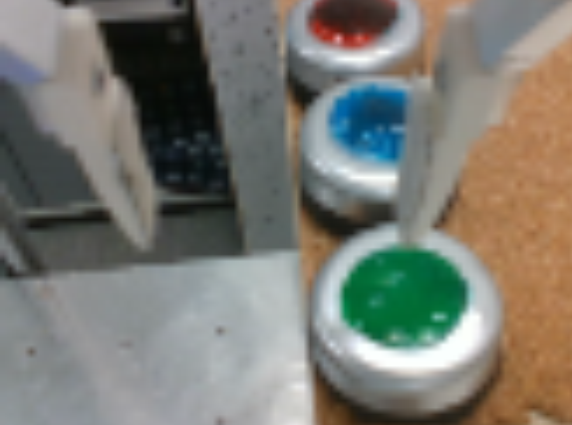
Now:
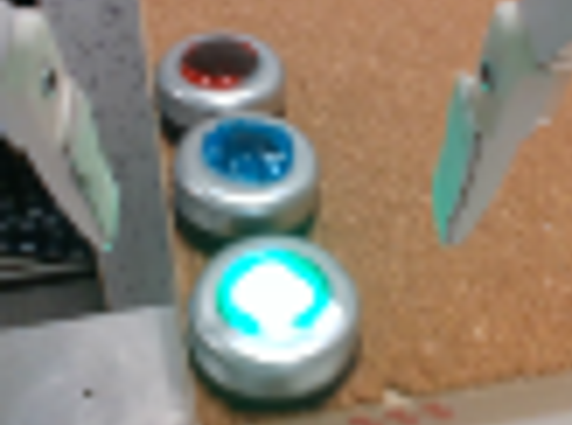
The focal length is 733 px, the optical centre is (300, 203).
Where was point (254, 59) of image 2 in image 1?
[392, 12]
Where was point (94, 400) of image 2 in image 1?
[225, 339]
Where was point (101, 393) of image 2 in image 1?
[231, 334]
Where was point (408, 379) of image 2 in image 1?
[558, 401]
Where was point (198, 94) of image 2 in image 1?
[329, 53]
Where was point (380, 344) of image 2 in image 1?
[526, 355]
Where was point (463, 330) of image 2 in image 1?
out of view
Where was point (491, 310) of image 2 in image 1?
out of view
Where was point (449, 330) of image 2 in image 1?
out of view
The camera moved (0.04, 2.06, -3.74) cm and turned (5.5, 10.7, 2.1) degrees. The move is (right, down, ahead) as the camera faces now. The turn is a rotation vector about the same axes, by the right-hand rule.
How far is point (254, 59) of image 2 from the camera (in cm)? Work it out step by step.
In image 1: (392, 12)
Lens distortion: small
Without the rotation = (392, 12) rotated by (-5.5, -10.7, -2.1) degrees = (248, 86)
Parallax in y = 86 - 59 = 27 px
Pixels from centre = 86 - 203 = -117 px
Depth = (focal length × move down - pixels from centre × move ahead) / parallax = (733 × 2.06 - (-117) × (-3.74)) / 27 = (1509.98 - 437.58) / 27 = 1072.4 / 27 = 39.7 cm
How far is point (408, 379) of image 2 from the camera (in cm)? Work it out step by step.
In image 1: (558, 401)
Lens distortion: small
Without the rotation = (558, 401) rotated by (-5.5, -10.7, -2.1) degrees = (425, 460)
Parallax in y = 460 - 379 = 81 px
Pixels from centre = 460 - 203 = 257 px
Depth = (focal length × move down - pixels from centre × move ahead) / parallax = (733 × 2.06 - 257 × (-3.74)) / 81 = (1509.98 - (-961.18)) / 81 = 2471.16 / 81 = 30.5 cm
